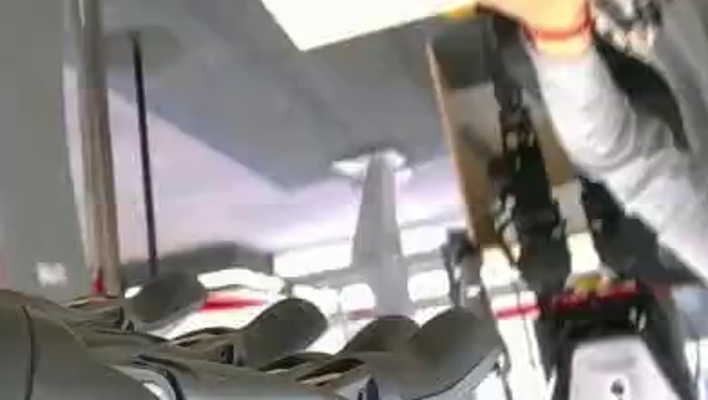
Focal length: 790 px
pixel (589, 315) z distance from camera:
2.02 meters
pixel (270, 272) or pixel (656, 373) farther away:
pixel (270, 272)
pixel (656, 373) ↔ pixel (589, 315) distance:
0.21 meters
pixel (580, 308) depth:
2.03 meters
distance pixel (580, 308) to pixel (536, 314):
0.11 meters
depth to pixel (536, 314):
2.08 meters
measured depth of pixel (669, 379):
1.87 meters
